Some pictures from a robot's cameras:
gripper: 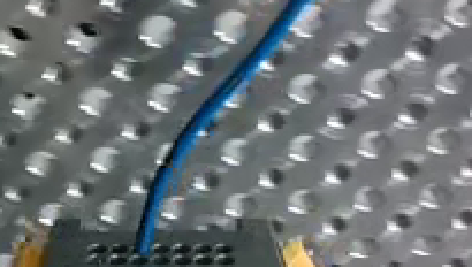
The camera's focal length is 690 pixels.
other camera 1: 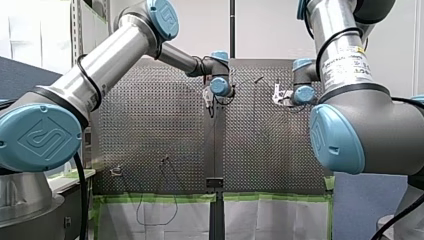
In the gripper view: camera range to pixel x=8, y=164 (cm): 20.7
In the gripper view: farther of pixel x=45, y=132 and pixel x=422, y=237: pixel x=422, y=237
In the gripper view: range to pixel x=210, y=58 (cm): 19.4
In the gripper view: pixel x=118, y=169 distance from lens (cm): 21.1
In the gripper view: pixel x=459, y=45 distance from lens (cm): 19.9
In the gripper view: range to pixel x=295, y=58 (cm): 19.7
